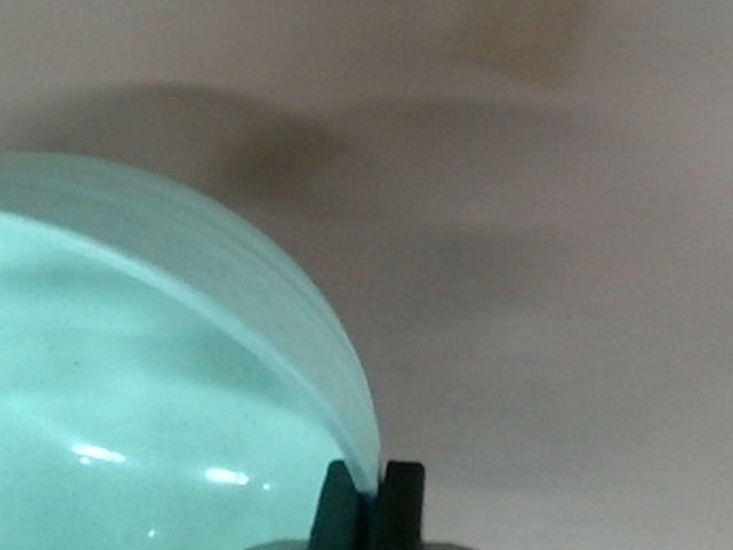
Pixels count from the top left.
<question>The spot at pixel (210, 227) and the spot at pixel (562, 115): which one is nearer to the camera? Reply in plain English.</question>
<answer>For the spot at pixel (210, 227) versus the spot at pixel (562, 115), closer to the camera is the spot at pixel (210, 227).</answer>
<question>What is the direct line distance between the spot at pixel (412, 379) and the spot at pixel (558, 493)? Reply in plain English.</question>
<answer>As the crow flies, the spot at pixel (412, 379) to the spot at pixel (558, 493) is 0.066m.</answer>
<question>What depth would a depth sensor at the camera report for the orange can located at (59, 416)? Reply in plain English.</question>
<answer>There isn't an orange can in this view.</answer>
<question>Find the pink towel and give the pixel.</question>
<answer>I don't see any pink towel in this image.</answer>
<question>Find the green bowl. Give the pixel, then the depth in meters.</question>
<answer>(28, 422), 0.197m</answer>
